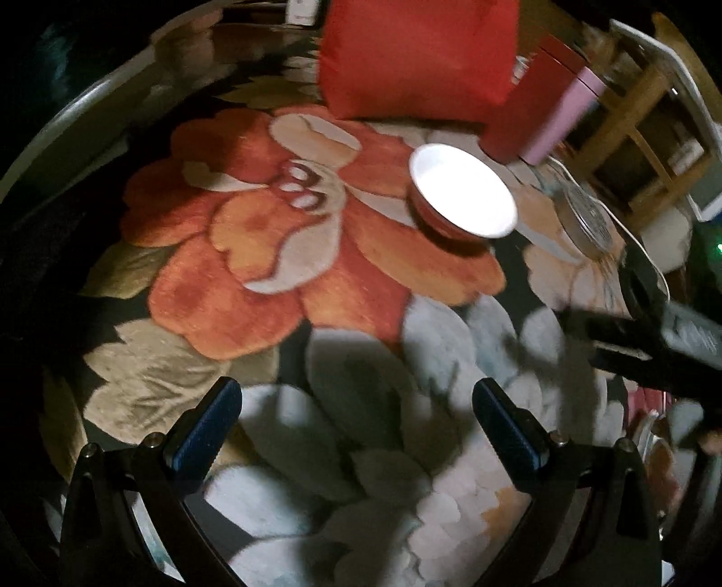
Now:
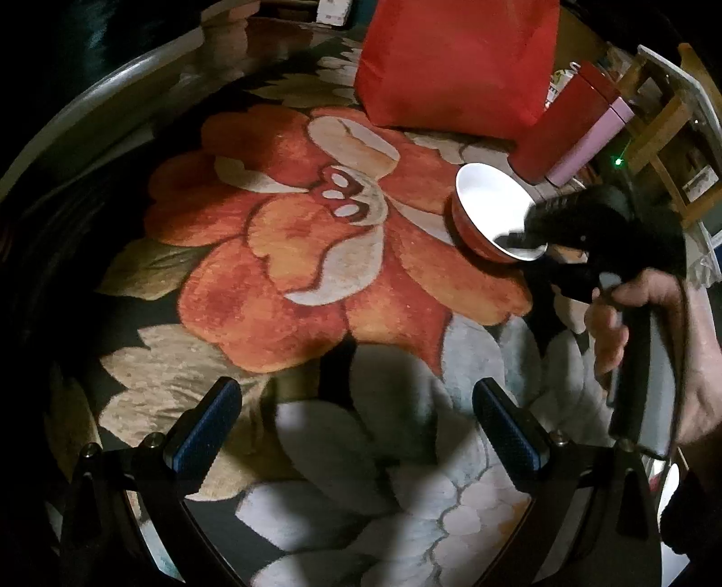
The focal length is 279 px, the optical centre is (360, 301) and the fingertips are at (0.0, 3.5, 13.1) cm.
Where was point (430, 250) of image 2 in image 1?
[390, 234]
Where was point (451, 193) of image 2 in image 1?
[411, 177]
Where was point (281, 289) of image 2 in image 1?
[241, 279]
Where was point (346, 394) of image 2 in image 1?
[303, 378]
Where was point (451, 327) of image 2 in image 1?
[412, 307]
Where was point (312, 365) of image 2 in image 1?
[270, 350]
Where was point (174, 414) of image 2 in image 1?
[148, 402]
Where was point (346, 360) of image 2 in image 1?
[303, 343]
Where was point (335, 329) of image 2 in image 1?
[293, 315]
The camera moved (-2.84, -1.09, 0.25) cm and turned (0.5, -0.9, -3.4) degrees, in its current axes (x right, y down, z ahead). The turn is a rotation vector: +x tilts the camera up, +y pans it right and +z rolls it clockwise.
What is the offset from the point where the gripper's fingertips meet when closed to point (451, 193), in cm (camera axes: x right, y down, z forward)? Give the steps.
Same point in image 1: (411, 177)
Lens distortion: too large to triangulate
Estimated depth ≈ 27.5 cm
Right of the camera ≈ 9.9 cm
Down from the camera ≈ -11.7 cm
Offset = (right, down, depth) − fingertips = (9.9, -11.7, 27.5) − (0.0, 3.5, 13.1) = (9.9, -15.2, 14.4) cm
Would the fingertips close on that exact spot? no
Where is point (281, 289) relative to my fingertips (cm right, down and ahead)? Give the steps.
Same point in image 1: (241, 279)
Lens distortion: too large to triangulate
Estimated depth ≈ 19.2 cm
Right of the camera ≈ -5.6 cm
Down from the camera ≈ -0.8 cm
Offset = (right, down, depth) − fingertips = (-5.6, -0.8, 19.2) − (0.0, 3.5, 13.1) = (-5.6, -4.3, 6.1) cm
Would the fingertips close on that exact spot? no
